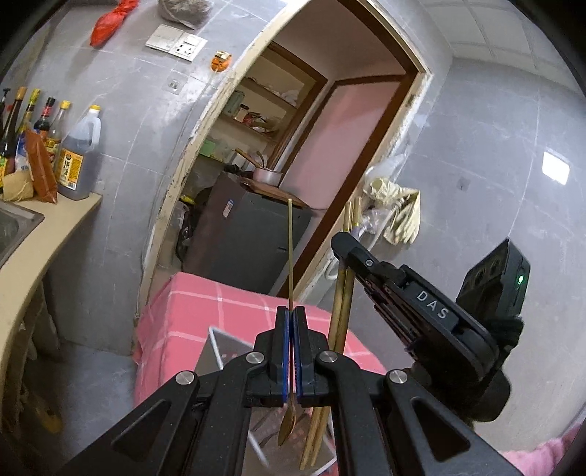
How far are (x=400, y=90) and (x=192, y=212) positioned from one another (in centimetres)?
163.8

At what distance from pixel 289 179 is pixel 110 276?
1511 mm

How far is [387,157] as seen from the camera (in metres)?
0.894

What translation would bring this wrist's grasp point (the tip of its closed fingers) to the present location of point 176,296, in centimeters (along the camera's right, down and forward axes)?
(-20.9, 4.0, 24.7)

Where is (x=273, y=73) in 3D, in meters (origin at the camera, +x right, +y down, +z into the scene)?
(-0.146, -1.665, 1.560)

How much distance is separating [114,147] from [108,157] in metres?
0.036

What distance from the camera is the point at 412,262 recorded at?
2.709 feet

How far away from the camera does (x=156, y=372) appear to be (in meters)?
0.252

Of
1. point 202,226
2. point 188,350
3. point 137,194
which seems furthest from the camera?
point 202,226

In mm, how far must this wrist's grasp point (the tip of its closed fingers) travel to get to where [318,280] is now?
972

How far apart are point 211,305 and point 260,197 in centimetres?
84.7

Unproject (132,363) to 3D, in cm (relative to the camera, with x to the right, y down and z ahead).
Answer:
(-74.9, 51.6, 79.3)

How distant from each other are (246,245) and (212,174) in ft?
2.910

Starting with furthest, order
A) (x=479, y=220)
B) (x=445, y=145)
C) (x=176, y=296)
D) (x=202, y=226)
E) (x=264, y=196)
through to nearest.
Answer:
(x=202, y=226)
(x=264, y=196)
(x=445, y=145)
(x=479, y=220)
(x=176, y=296)

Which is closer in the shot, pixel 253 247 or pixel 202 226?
pixel 253 247

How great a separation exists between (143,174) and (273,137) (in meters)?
1.628

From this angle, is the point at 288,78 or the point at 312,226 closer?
the point at 312,226

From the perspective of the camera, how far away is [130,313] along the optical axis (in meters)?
0.727

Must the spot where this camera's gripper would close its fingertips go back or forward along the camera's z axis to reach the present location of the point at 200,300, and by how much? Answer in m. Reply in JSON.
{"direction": "forward", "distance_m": 0.268}

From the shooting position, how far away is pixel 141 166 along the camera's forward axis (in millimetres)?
518

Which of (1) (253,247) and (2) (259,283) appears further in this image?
(2) (259,283)

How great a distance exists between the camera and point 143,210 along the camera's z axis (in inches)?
23.11

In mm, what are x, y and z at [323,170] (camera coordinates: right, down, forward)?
(237, -592, 1476)

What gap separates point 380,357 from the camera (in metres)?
0.821

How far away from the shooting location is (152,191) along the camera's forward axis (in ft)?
1.883

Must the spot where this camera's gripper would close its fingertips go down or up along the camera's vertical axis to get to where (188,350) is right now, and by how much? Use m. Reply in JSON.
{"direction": "down", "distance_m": 0.108}

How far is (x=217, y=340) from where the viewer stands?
148 mm
